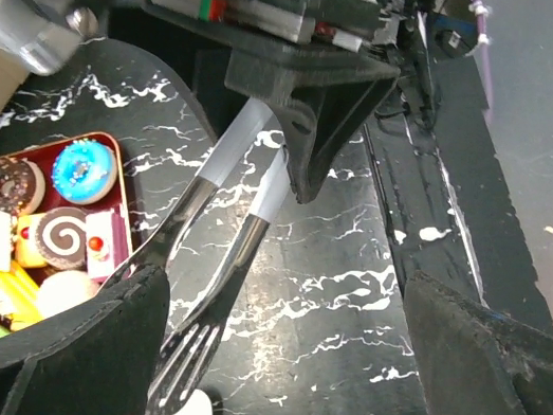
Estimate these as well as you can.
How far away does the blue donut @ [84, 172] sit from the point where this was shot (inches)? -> 18.6 inches
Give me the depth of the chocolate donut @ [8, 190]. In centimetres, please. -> 48.2 centimetres
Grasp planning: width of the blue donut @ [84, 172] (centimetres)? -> 6.7 centimetres
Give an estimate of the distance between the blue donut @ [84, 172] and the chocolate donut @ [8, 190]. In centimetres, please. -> 8.8 centimetres
